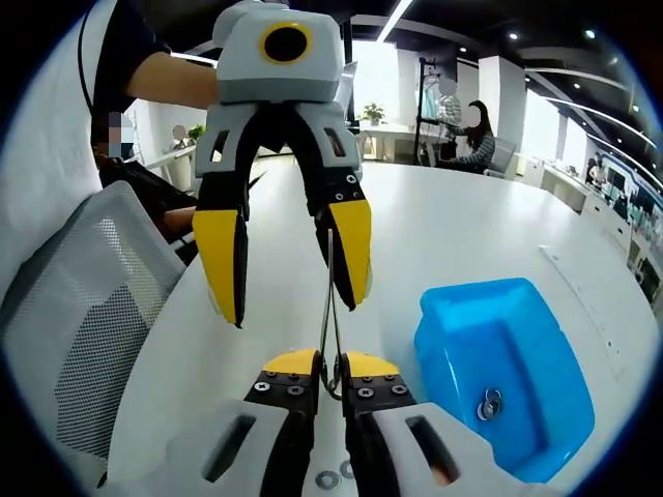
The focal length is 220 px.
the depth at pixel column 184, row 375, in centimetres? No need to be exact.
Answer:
About 13 centimetres from the camera.
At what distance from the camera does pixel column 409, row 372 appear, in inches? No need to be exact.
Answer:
About 6 inches from the camera.
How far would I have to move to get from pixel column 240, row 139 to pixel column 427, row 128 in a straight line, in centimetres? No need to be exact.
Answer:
Best guess: 214 centimetres.
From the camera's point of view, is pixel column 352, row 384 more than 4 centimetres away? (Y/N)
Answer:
Y
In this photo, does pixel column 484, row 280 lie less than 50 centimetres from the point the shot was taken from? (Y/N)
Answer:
Y
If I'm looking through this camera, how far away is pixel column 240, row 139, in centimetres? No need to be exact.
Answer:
Somewhere near 10 centimetres.
